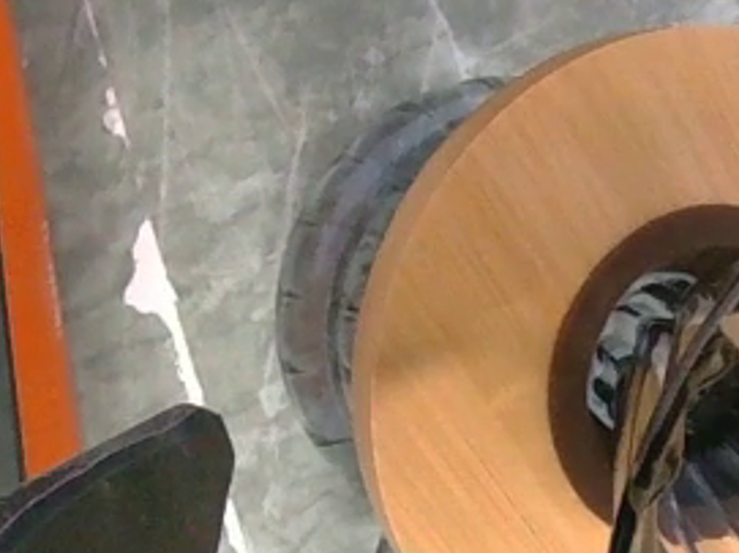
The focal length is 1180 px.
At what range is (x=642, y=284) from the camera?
19.2cm

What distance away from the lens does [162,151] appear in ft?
0.901

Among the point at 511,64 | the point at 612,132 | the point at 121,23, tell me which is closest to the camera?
the point at 612,132

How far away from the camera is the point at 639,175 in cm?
18.8

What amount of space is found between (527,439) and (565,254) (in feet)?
0.102

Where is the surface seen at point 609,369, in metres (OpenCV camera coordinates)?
(0.040, 0.015, 0.193)

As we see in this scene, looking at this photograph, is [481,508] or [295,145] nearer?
[481,508]

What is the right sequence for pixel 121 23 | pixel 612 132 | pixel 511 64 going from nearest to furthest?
pixel 612 132 → pixel 121 23 → pixel 511 64

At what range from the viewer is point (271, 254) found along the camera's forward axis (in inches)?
11.20

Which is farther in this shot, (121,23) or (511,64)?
(511,64)

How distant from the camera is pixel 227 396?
0.944ft

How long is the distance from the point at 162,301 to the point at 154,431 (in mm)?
148

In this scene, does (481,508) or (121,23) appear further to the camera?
(121,23)

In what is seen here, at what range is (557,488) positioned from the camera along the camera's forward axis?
0.638 ft

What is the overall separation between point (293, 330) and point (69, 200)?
5.6 cm

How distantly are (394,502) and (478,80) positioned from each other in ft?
0.443

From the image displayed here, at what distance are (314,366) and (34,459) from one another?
0.060 meters

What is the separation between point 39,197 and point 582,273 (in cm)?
10.2

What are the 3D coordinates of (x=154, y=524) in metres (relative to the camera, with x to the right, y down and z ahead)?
(-0.022, 0.026, 0.130)

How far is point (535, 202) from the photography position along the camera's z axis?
0.185 m

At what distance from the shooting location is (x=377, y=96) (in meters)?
0.286

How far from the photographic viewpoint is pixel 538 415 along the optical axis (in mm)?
191

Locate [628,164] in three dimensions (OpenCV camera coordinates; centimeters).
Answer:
(4.2, -1.8, 18.8)
